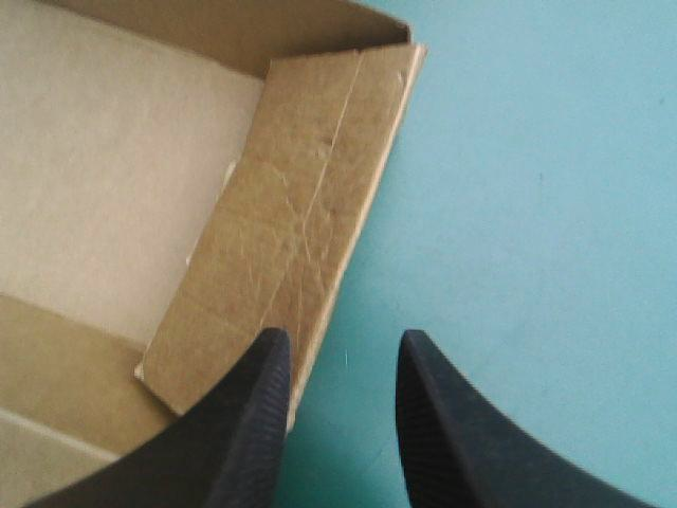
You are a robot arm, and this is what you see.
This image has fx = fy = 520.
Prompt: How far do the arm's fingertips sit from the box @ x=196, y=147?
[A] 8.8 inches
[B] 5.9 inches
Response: [A] 8.8 inches

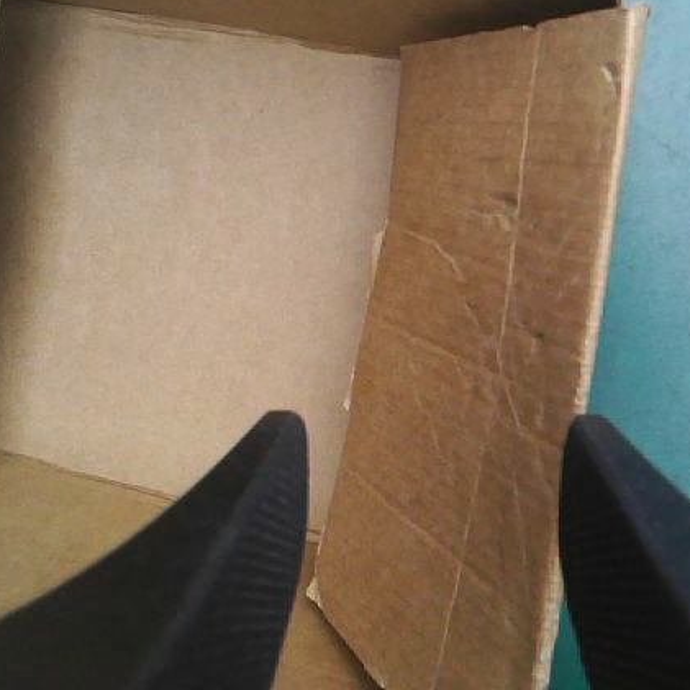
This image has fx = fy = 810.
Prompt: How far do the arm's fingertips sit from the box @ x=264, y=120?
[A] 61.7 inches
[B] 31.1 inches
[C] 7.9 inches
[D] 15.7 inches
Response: [C] 7.9 inches

